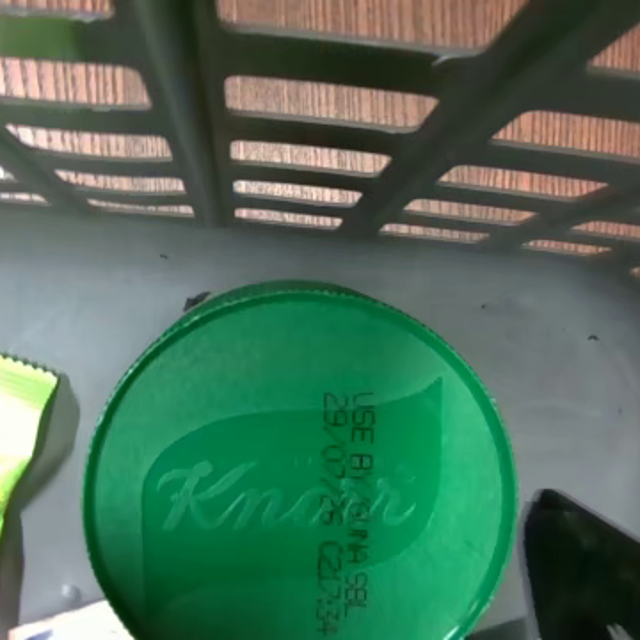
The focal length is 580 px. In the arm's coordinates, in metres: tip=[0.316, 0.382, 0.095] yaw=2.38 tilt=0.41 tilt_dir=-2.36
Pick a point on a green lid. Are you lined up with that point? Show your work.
Green lid: pixel (301, 479)
Where the gripper would land: (255, 524)
Offset right in the image ≈ 0.007 m
Offset up in the image ≈ 0.010 m
Image right, in the arm's axes = (cos(yaw), sin(yaw)) = (cos(2.38), sin(2.38)) = (-0.724, 0.690)
Image up, in the arm's axes = (-sin(yaw), cos(yaw)) = (-0.690, -0.724)
Move = offset right * image right + offset up * image up = 0.007 * (-0.724, 0.690) + 0.010 * (-0.690, -0.724) = (-0.012, -0.002) m
Goal = tip + move = (0.316, 0.382) + (-0.012, -0.002) = (0.304, 0.380) m
Distance to move = sqrt((-0.012)^2 + (-0.002)^2) = 0.012 m
Lined up (within 0.02 m)? 0.012 < 0.02, so yes
